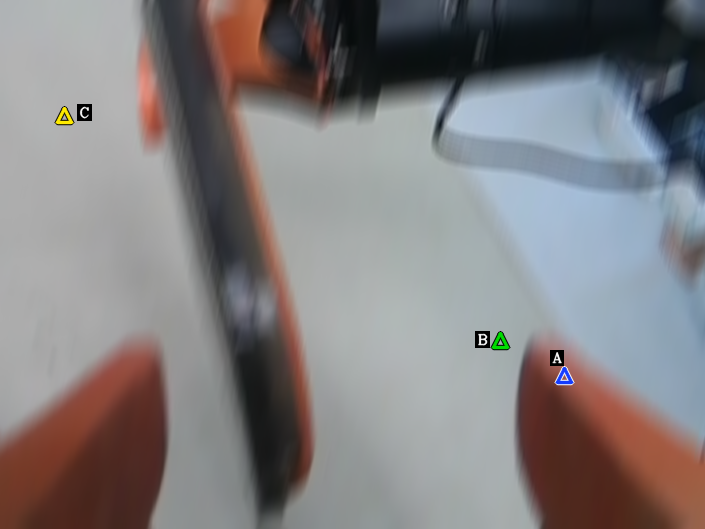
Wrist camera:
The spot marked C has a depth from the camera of 458 mm.
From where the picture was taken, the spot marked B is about 748 mm away.
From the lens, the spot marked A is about 104 mm away.
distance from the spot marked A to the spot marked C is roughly 431 mm
